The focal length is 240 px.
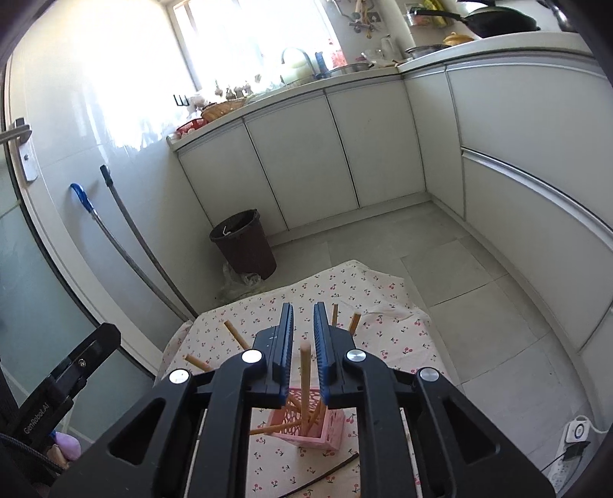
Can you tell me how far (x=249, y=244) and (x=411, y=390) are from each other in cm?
100.4

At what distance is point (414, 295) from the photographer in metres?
0.760

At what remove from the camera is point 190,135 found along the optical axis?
0.974 meters

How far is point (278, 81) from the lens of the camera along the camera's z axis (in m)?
1.320

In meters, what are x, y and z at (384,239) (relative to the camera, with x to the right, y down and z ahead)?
(0.396, -0.066, 1.088)

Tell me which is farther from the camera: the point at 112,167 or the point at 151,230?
the point at 151,230

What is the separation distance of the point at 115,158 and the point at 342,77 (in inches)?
39.90

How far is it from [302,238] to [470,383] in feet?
3.589

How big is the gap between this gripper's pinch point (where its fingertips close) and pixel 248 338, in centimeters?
41.4

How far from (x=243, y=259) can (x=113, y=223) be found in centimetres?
59.7

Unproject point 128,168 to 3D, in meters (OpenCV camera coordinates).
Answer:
(-0.676, -0.331, 0.692)

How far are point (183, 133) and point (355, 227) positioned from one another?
1084 mm

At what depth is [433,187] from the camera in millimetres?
1054

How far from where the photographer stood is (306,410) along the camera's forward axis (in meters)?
0.253

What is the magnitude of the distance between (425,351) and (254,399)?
1.226ft

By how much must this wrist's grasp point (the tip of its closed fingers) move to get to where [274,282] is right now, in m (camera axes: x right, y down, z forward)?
(-0.135, 0.103, 0.977)

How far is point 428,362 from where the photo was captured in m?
0.320

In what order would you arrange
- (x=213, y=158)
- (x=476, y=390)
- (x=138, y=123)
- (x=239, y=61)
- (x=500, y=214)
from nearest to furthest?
(x=476, y=390), (x=500, y=214), (x=138, y=123), (x=213, y=158), (x=239, y=61)

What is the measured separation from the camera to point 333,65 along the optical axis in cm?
123.7

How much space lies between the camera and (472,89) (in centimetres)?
44.2

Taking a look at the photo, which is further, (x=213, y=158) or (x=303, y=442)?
(x=213, y=158)

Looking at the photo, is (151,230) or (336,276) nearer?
(336,276)

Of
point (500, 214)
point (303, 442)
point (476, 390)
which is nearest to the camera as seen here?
point (303, 442)

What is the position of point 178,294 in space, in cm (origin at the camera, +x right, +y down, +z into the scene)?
(-43.6, 14.6, 74.3)

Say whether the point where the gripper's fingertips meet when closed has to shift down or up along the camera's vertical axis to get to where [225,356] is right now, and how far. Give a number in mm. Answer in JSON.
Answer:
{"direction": "down", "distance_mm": 192}

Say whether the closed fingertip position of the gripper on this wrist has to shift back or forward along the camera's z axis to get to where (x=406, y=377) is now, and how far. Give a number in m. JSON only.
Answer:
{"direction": "back", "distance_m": 0.057}

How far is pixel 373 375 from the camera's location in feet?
0.223
